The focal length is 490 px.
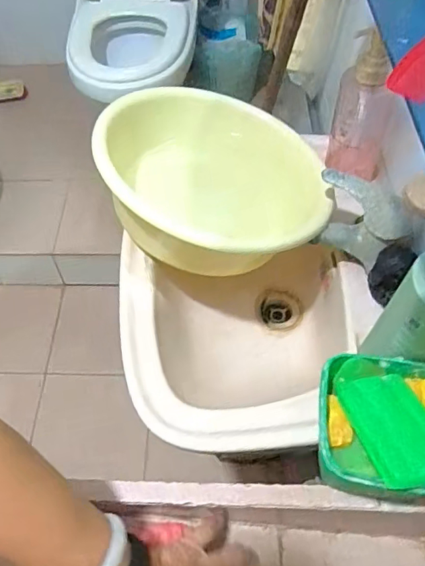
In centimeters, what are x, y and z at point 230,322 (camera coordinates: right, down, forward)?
(2.5, 5.8, 72.2)

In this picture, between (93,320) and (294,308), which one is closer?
(294,308)

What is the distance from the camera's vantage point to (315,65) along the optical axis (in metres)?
1.130

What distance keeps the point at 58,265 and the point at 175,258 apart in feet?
3.105

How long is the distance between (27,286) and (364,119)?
3.899ft

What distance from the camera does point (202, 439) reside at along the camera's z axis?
0.516m

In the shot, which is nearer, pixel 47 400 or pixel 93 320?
pixel 47 400

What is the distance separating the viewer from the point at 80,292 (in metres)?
1.525

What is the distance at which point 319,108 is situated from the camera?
1.190 m

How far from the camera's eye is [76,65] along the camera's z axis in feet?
4.069

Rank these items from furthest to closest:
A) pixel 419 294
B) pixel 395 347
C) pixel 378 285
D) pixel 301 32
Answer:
1. pixel 301 32
2. pixel 378 285
3. pixel 395 347
4. pixel 419 294

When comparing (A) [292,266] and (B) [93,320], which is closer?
(A) [292,266]

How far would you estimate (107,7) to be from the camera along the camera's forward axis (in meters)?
1.440

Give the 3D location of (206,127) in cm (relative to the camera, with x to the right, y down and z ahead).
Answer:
(-0.9, -22.9, 71.6)

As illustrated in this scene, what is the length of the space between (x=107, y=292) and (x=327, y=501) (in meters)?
1.139

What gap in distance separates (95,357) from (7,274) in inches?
14.70

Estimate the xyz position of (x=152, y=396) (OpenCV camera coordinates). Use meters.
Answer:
(-0.066, 0.125, 0.544)

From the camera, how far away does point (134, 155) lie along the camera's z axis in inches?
28.35

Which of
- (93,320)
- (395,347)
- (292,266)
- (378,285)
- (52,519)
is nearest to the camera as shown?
(52,519)

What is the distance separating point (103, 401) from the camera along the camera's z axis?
1.146m

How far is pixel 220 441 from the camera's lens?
0.512m

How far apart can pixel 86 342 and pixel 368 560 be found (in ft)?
3.728

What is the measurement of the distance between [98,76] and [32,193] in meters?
0.488
